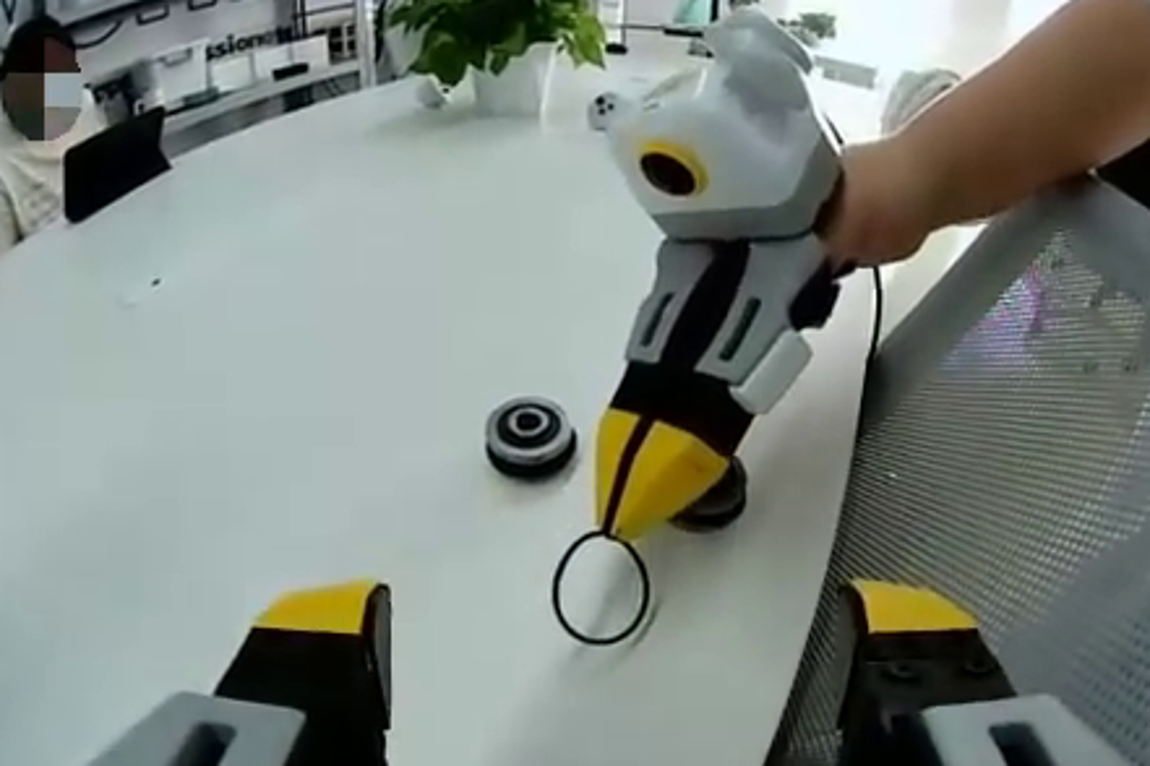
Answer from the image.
breadth of the wheel: 0.042m
the wheel observed depth: 0.252m
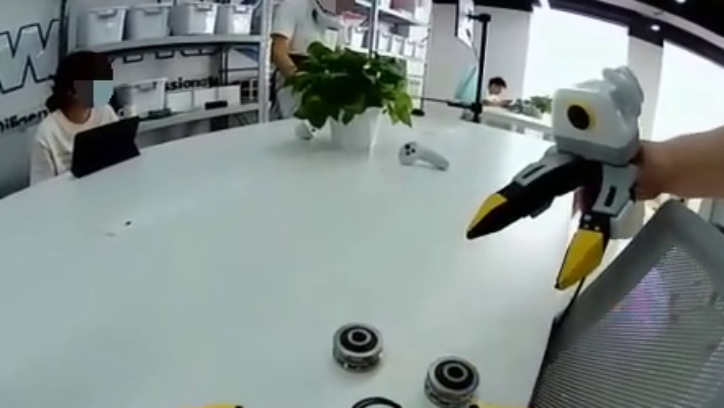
breadth of the wheels: 0.040m
the wheels observed depth: 0.272m
